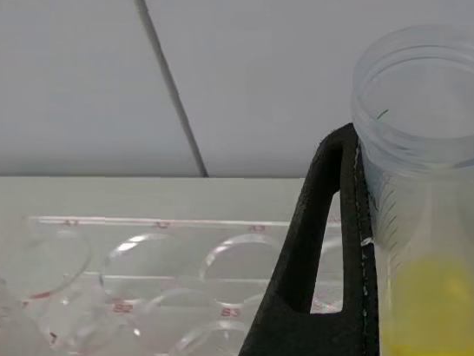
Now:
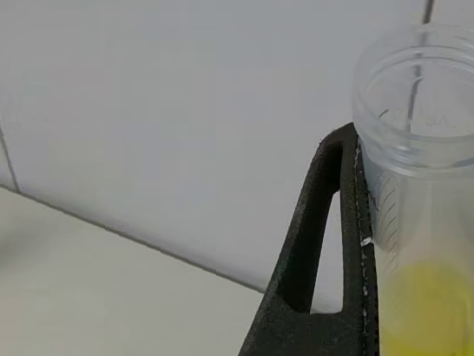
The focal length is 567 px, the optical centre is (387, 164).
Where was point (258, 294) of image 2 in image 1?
[32, 179]
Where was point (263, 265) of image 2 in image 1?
[16, 131]
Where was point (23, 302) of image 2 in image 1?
out of view
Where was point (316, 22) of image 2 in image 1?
out of view
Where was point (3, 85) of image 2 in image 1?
out of view
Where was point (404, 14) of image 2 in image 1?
out of view
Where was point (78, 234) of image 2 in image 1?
out of view
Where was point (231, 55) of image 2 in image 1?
out of view
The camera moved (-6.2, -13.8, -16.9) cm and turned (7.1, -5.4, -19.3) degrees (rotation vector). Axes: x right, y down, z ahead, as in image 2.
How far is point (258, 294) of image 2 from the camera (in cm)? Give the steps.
Same point in image 1: (32, 179)
Lens distortion: small
With the camera's turn undone = (32, 179) rotated by (-7.1, 5.4, 19.3) degrees = (105, 142)
Disparity in x = 105 - 258 = -153 px
Pixels from centre = 105 - 387 = -282 px
Depth = (focal length × move right - pixels from centre × move ahead) / disparity = (567 × (-6.2) - (-282) × (-16.9)) / (-153) = (-3515.4 - 4765.8) / (-153) = -8281.2 / (-153) = 54.1 cm
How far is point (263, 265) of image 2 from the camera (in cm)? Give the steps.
Same point in image 1: (16, 131)
Lens distortion: small
With the camera's turn undone = (16, 131) rotated by (-7.1, 5.4, 19.3) degrees = (109, 95)
Disparity in y = 95 - 265 = -170 px
Pixels from centre = 95 - 164 = -69 px
Depth = (focal length × move down - pixels from centre × move ahead) / disparity = (567 × (-13.8) - (-69) × (-16.9)) / (-170) = (-7824.6 - 1166.1) / (-170) = -8990.7 / (-170) = 52.9 cm
